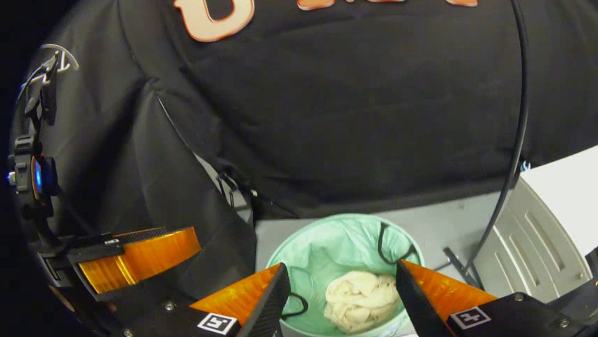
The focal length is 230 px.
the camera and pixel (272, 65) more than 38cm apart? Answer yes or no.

Yes

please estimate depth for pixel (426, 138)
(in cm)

84.5cm

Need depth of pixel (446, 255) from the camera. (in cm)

78.7cm

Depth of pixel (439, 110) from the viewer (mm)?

749mm

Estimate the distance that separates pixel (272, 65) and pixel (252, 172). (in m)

0.559m

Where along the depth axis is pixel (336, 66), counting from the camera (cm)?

69.6cm

